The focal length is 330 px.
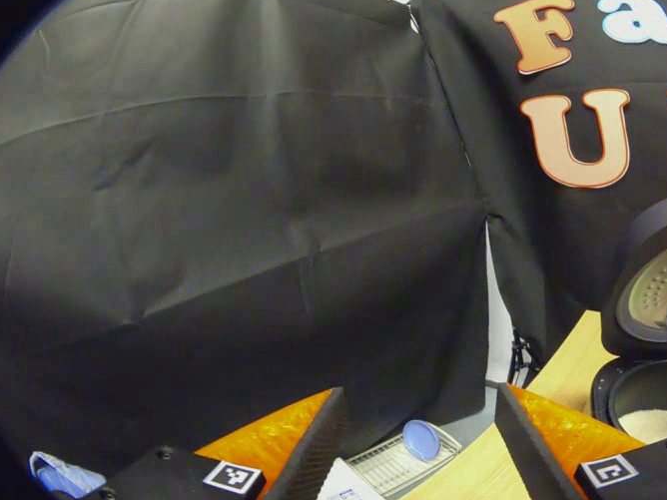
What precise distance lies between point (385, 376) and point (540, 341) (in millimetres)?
661

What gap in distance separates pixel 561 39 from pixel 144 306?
3.944ft

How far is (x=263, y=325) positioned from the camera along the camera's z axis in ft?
1.81

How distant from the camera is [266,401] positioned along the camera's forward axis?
58.0cm

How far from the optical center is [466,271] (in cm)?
96.2

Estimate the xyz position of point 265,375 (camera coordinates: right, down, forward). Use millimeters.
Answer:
(-146, 272, 572)

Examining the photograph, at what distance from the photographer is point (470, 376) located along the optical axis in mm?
1071

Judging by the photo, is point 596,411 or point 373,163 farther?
point 373,163

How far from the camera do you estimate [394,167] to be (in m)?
0.77

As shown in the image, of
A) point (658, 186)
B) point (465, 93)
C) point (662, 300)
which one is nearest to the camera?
point (662, 300)

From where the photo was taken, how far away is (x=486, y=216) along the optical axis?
0.98 metres

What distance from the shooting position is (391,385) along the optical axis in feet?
2.73

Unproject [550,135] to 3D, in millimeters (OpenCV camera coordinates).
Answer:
(595, -389, 700)

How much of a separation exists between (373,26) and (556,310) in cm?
127.2

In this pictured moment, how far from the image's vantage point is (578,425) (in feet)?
0.24

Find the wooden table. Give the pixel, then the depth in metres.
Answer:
[470, 493], 0.291 metres

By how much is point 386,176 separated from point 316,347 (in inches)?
18.80

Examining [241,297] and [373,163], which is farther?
[373,163]
